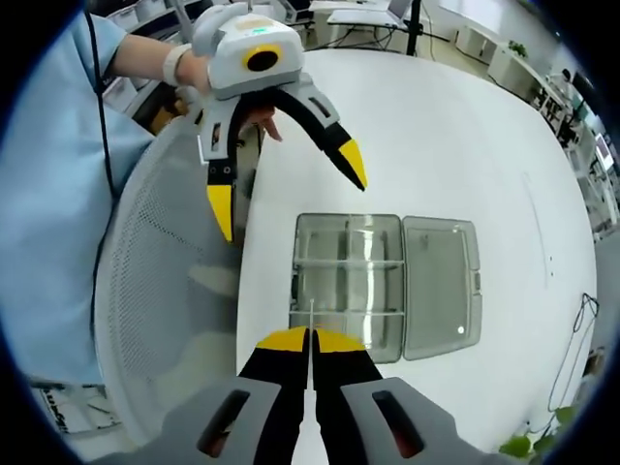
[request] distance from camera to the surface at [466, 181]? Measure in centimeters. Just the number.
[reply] 26.3
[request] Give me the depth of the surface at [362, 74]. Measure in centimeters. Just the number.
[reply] 38.0
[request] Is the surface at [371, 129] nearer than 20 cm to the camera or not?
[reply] No.
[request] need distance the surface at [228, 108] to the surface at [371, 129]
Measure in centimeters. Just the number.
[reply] 26.0
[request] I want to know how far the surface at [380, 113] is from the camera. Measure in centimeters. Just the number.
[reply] 32.5
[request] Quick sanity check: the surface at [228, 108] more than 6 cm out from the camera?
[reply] Yes.
